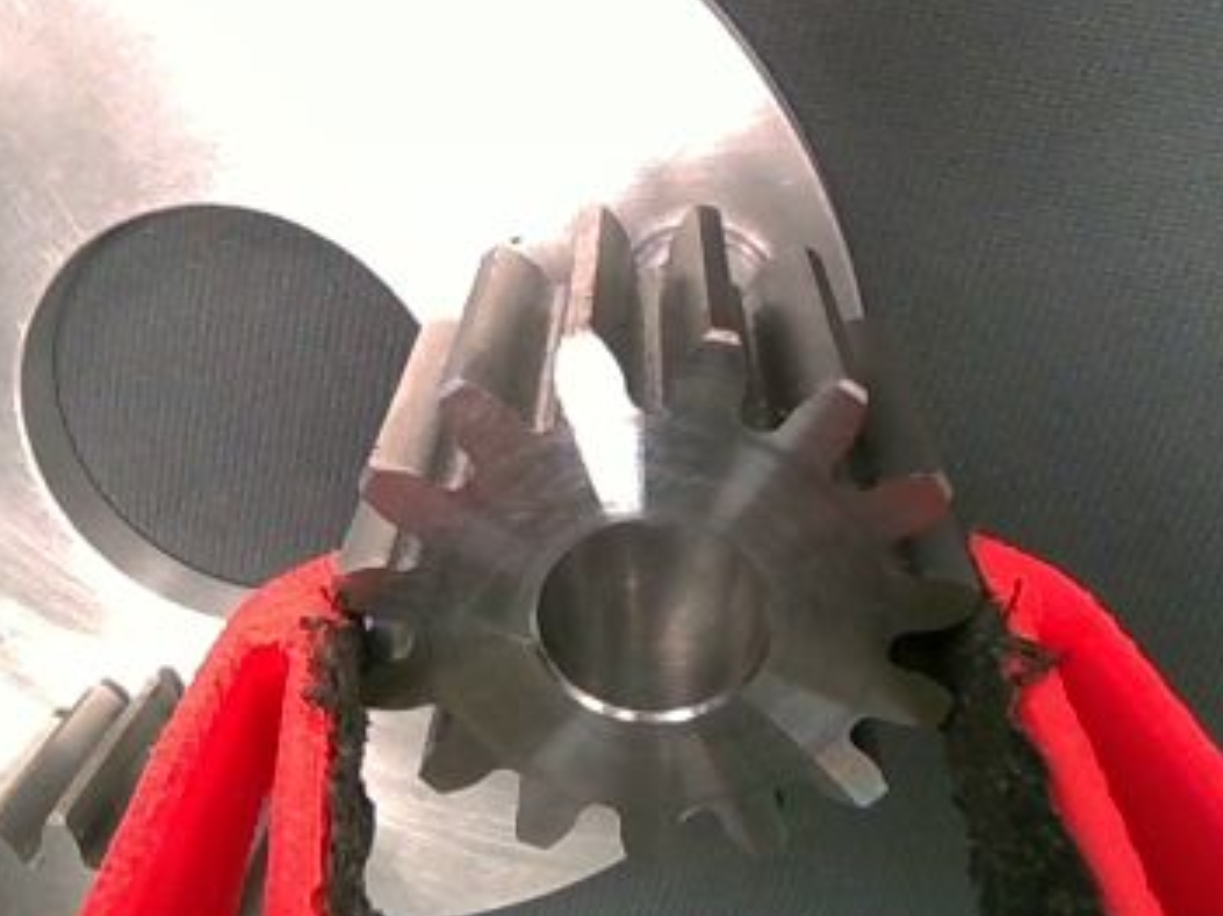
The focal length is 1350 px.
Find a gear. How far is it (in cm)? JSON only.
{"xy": [632, 552], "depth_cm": 8.5}
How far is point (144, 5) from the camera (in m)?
0.14
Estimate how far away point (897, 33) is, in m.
0.13
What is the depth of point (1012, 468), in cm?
14.4
